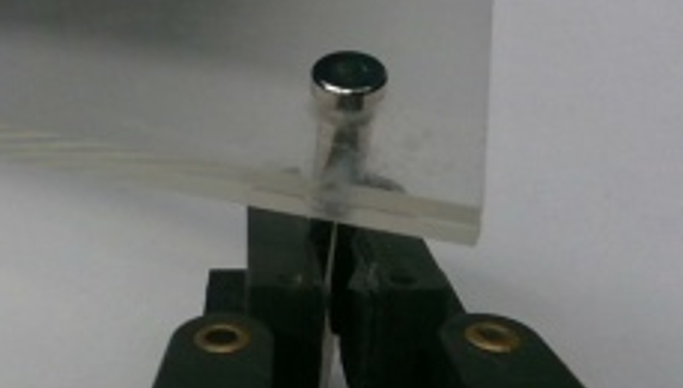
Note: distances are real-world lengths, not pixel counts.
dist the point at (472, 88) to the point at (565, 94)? 2.4 cm
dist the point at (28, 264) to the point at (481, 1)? 13.5 cm
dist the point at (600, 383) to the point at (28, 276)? 11.6 cm
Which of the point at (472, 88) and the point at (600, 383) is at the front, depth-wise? The point at (600, 383)
